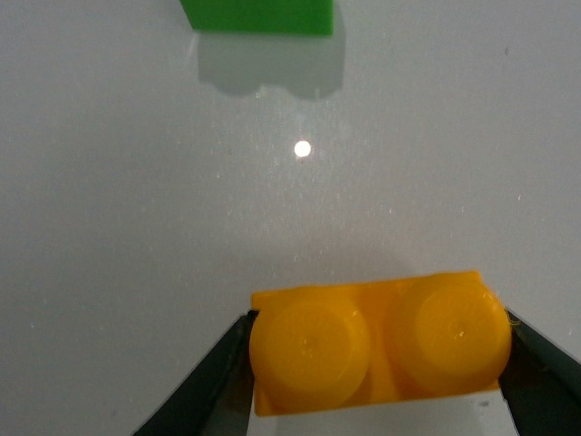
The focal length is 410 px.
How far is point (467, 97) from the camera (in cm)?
17.1
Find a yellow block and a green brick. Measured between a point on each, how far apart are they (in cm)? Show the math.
Yellow block: pixel (339, 347), depth ≈ 8.3 cm
Green brick: pixel (231, 4), depth ≈ 16.3 cm
Offset across the image ≈ 12.2 cm
Depth offset = 16.3 - 8.3 = 8.0 cm
Straight-line distance = √(offset across the image² + depth offset²) = √(12.2² + 8.0²) = 14.6 cm
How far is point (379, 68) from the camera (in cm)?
17.5
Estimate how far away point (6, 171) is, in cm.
16.3
